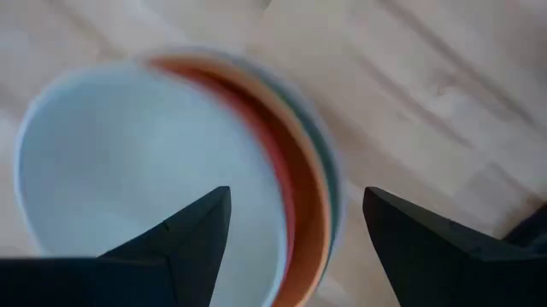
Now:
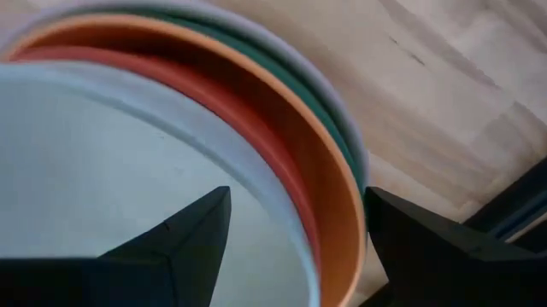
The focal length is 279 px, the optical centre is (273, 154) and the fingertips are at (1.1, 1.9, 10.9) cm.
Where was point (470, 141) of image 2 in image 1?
[453, 193]
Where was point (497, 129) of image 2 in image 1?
[477, 184]
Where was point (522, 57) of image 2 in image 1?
[489, 125]
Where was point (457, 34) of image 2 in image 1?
[432, 102]
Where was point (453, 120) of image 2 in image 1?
[438, 173]
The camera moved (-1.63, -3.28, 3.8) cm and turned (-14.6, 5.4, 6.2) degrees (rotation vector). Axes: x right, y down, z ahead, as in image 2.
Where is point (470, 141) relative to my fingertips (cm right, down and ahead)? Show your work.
In image 1: (453, 193)
Lens distortion: small
Without the rotation = (453, 193) rotated by (14.6, -5.4, -6.2) degrees = (418, 104)
Disparity in x = 418 - 470 = -52 px
Pixels from centre = 418 - 273 = 145 px
Depth = (focal length * move right - pixels from centre * move ahead) / disparity = (279 * (-1.63) - 145 * 3.8) / (-52) = (-454.77 - 551) / (-52) = -1005.77 / (-52) = 19.3 cm
Right of the camera: about 13.8 cm
Down from the camera: about -0.9 cm
Offset = (right, down, depth) - fingertips = (13.8, -0.9, 19.3) - (1.1, 1.9, 10.9) = (12.7, -2.8, 8.4) cm
Between the fingers? no
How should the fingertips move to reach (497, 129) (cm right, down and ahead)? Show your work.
In image 1: (477, 184)
Lens distortion: small
Without the rotation = (477, 184) rotated by (14.6, -5.4, -6.2) degrees = (440, 93)
Disparity in x = 440 - 497 = -57 px
Pixels from centre = 440 - 273 = 167 px
Depth = (focal length * move right - pixels from centre * move ahead) / disparity = (279 * (-1.63) - 167 * 3.8) / (-57) = (-454.77 - 634.6) / (-57) = -1089.37 / (-57) = 19.1 cm
Right of the camera: about 15.6 cm
Down from the camera: about -1.8 cm
Offset = (right, down, depth) - fingertips = (15.6, -1.8, 19.1) - (1.1, 1.9, 10.9) = (14.5, -3.7, 8.2) cm
Between the fingers? no
